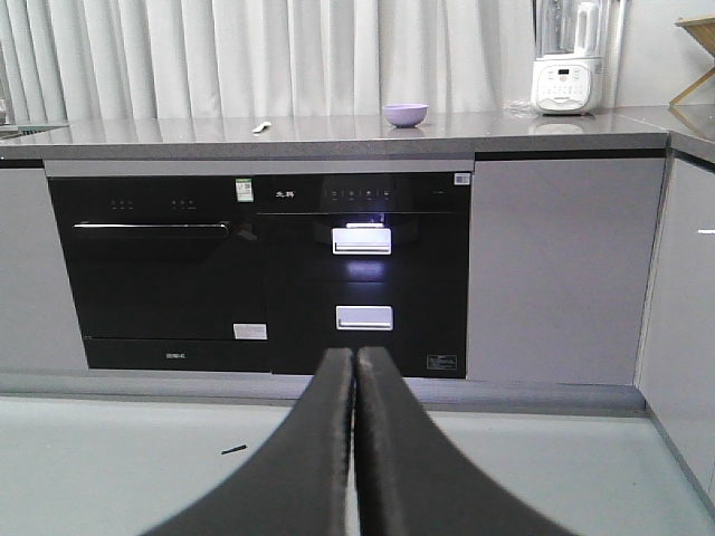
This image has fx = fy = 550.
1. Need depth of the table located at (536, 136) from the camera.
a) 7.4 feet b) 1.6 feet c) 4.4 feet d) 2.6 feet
c)
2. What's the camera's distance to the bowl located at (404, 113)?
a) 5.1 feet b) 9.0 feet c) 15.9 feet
a)
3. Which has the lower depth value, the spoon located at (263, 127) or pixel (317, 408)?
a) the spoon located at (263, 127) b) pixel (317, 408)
b)
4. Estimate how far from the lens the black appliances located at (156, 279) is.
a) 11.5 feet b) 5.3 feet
b)
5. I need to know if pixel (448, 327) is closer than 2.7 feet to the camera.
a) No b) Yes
a)
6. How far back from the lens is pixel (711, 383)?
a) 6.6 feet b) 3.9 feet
b)
